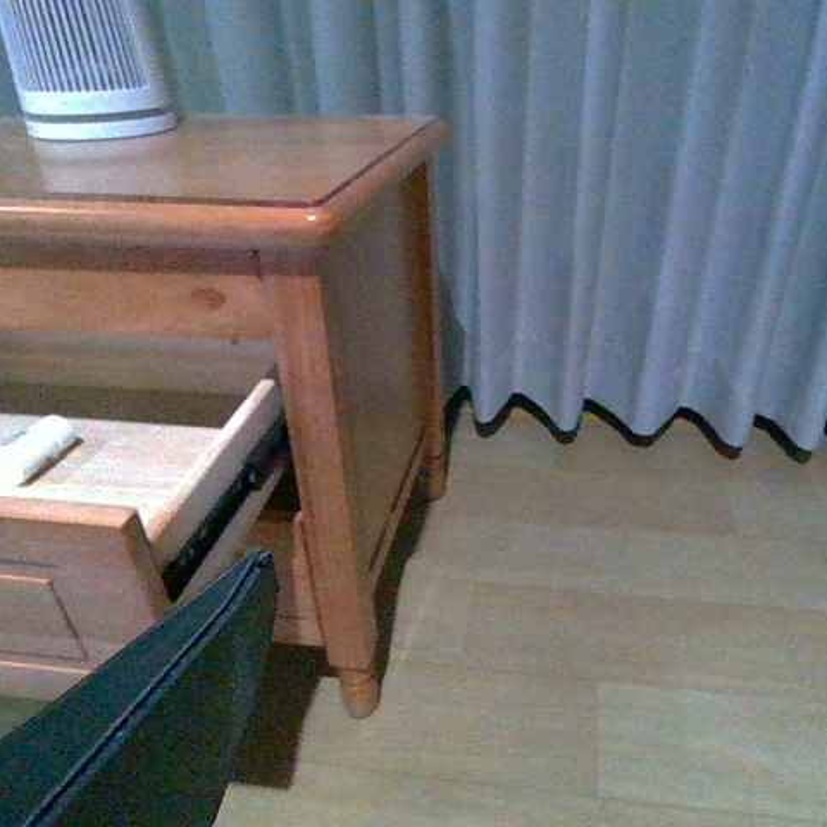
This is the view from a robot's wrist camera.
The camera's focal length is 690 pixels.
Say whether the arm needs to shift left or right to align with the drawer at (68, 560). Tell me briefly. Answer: Pretty sure it's left.
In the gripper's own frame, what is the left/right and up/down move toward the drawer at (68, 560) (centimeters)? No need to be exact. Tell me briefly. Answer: Shift 21 cm left and 15 cm down.
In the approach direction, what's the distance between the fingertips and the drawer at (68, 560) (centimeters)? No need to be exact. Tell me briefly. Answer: The drawer at (68, 560) is 17 cm ahead.
